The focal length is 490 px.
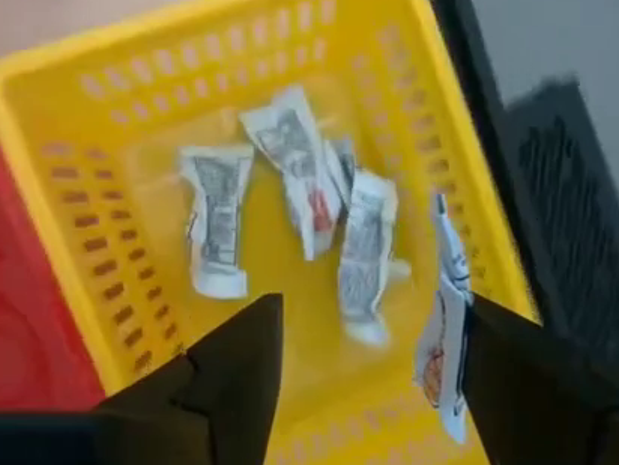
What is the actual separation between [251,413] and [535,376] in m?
0.043

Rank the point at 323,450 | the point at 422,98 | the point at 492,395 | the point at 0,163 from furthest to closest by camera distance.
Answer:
the point at 323,450 → the point at 422,98 → the point at 0,163 → the point at 492,395

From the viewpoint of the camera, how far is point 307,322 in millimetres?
181

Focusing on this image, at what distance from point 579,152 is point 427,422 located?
43.9 centimetres

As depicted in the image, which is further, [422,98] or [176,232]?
[176,232]

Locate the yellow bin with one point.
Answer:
(105, 65)

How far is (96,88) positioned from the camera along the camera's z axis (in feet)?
0.443

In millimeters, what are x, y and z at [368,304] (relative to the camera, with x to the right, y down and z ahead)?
(21, 26, 175)

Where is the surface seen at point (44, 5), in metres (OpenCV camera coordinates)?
(-0.092, -0.078, 0.167)

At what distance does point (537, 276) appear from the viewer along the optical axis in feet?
0.588

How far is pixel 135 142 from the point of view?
0.563ft

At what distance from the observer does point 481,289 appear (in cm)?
15.0

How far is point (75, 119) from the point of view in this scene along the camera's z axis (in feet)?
0.472

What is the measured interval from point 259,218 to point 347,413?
7.9 centimetres

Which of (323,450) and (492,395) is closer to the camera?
(492,395)

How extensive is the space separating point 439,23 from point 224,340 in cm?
14.1

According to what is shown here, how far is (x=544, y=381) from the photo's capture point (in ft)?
0.222

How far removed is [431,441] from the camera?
156 mm
